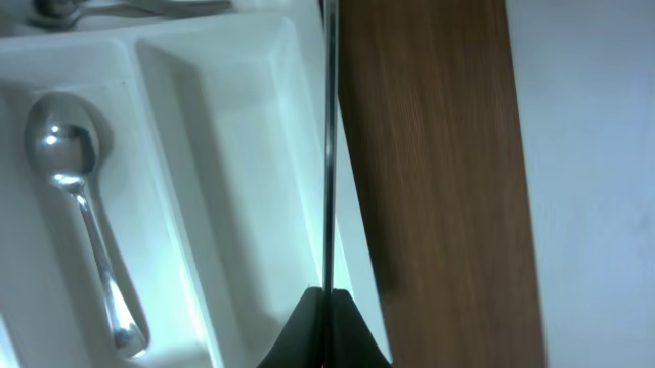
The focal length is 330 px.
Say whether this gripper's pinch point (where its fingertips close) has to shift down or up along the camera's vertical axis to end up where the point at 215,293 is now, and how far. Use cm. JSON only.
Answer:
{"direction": "down", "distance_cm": 5.0}

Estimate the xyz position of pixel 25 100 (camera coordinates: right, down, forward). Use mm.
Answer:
(-196, -54, 216)

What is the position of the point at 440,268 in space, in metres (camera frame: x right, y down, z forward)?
(0.114, 0.084, 0.327)

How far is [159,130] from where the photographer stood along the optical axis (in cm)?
20.5

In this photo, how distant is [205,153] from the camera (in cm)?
25.1

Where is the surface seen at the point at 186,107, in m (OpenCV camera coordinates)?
(-0.101, -0.055, 0.243)

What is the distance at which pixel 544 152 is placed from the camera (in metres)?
0.32

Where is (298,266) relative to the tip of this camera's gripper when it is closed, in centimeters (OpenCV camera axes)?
(-2.2, 3.5, 18.3)

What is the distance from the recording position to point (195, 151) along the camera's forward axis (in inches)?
9.77

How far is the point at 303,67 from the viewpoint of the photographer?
0.740ft

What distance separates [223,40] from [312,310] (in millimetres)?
205

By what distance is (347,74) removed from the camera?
28.6 cm

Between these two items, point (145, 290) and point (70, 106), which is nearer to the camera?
point (70, 106)

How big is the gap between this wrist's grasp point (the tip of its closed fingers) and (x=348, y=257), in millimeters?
149

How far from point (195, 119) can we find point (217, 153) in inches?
1.17

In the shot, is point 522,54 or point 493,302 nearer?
point 522,54

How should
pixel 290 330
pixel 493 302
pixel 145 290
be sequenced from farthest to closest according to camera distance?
pixel 493 302 > pixel 145 290 > pixel 290 330

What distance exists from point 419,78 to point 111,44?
243mm

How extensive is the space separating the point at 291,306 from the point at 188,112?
174mm

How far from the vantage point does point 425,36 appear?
0.31m

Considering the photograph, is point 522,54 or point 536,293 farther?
point 536,293

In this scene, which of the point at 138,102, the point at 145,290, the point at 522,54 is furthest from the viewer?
the point at 522,54

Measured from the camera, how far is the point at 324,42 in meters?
0.23

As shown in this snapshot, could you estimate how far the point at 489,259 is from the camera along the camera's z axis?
345 mm

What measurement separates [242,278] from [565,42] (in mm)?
341

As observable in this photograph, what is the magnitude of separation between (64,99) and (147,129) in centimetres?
7.5

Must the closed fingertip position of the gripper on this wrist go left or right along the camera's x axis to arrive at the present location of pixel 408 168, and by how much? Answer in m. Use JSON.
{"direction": "right", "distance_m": 0.079}
